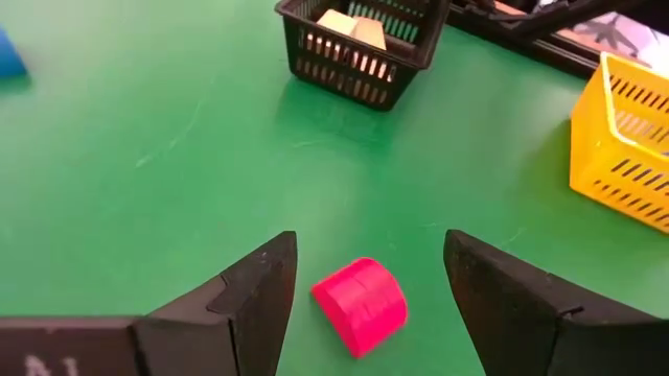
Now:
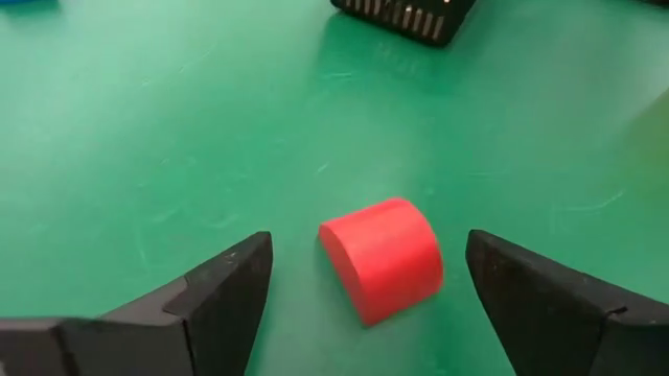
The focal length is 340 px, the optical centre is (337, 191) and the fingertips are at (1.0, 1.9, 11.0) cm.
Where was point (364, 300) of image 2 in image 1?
[353, 338]
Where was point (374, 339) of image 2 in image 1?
[362, 368]
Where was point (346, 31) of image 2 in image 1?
[305, 98]
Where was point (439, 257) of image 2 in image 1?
[404, 302]
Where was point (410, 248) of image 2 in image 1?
[382, 297]
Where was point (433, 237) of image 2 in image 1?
[398, 287]
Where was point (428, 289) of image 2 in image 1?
[397, 328]
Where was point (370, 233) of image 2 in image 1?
[353, 287]
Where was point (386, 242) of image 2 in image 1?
[365, 293]
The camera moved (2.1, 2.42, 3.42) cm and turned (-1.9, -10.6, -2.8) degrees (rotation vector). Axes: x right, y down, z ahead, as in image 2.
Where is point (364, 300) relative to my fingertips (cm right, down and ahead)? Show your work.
Match in image 1: (353, 338)
Lens distortion: small
Corrected for the turn = (353, 338) rotated by (1.9, 10.6, 2.8) degrees = (410, 330)
Shift in x = 410 - 364 = 46 px
Pixels from centre = 410 - 337 = 73 px
Depth = (focal length · move right - pixels from centre · move ahead) / shift = (340 · 2.1 - 73 · 3.42) / 46 = (714 - 249.66) / 46 = 464.34 / 46 = 10.1 cm
Right of the camera = (x - centre x) · depth / focal length = (364 - 337) · 10.1 / 340 = 0.8 cm
Down from the camera = (y - centre y) · depth / focal length = (300 - 191) · 10.1 / 340 = 3.2 cm
From the fingertips = (right, down, depth) - fingertips = (0.8, 3.2, 10.1) - (1.0, 1.9, 11.0) = (-0.2, 1.3, -0.9) cm
Is that point where the fingertips would close? yes
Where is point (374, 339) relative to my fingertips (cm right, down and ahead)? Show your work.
Match in image 1: (362, 368)
Lens distortion: small
Corrected for the turn = (362, 368) rotated by (1.9, 10.6, 2.8) degrees = (417, 361)
Shift in x = 417 - 374 = 43 px
Pixels from centre = 417 - 337 = 80 px
Depth = (focal length · move right - pixels from centre · move ahead) / shift = (340 · 2.1 - 80 · 3.42) / 43 = (714 - 273.6) / 43 = 440.4 / 43 = 10.2 cm
Right of the camera = (x - centre x) · depth / focal length = (374 - 337) · 10.2 / 340 = 1.1 cm
Down from the camera = (y - centre y) · depth / focal length = (339 - 191) · 10.2 / 340 = 4.4 cm
From the fingertips = (right, down, depth) - fingertips = (1.1, 4.4, 10.2) - (1.0, 1.9, 11.0) = (0.1, 2.5, -0.8) cm
Is that point where the fingertips would close? no
